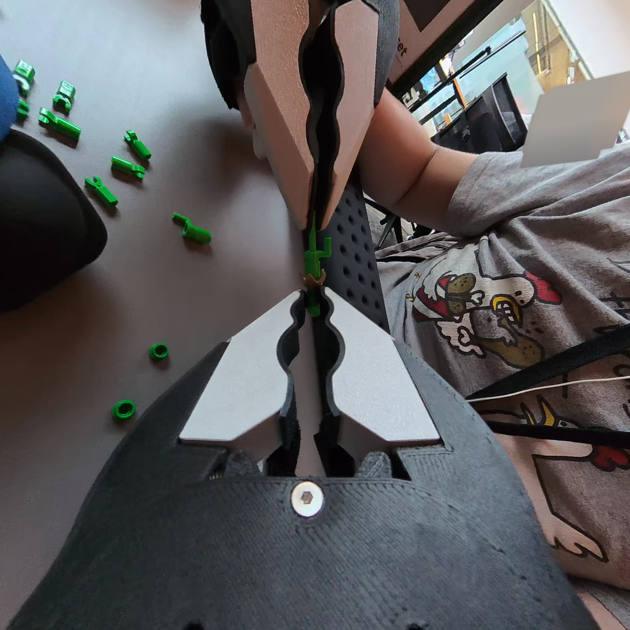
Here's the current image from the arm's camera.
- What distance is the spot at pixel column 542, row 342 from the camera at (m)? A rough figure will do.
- Its depth is about 0.23 m.
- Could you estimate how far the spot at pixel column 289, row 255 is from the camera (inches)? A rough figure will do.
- Depth: 8 in.
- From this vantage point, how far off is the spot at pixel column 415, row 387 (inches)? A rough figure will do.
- The camera is 3 in from the spot at pixel column 415, row 387.
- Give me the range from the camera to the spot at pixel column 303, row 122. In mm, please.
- The depth is 113 mm.
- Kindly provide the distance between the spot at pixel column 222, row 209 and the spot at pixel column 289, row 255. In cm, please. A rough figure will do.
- ~6 cm
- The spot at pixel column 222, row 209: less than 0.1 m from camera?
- no
